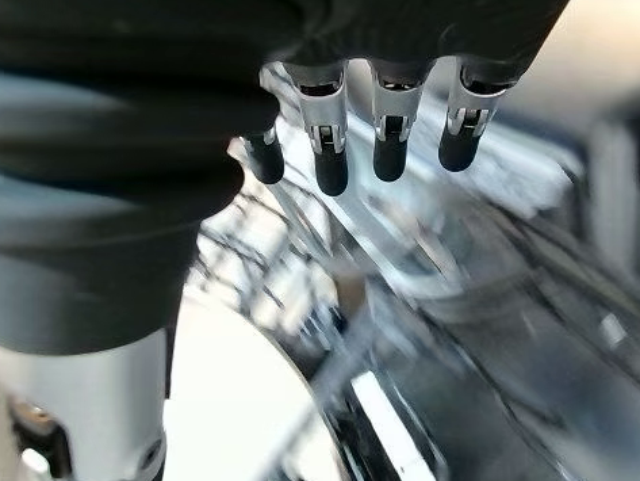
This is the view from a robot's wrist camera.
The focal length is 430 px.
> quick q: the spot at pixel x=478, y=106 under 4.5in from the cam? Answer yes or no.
No
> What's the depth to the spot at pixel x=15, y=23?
Around 2.1in.
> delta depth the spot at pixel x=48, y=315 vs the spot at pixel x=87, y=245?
The spot at pixel x=48, y=315 sits 0.9in further back.
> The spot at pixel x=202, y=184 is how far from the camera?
It's about 2.9in away.
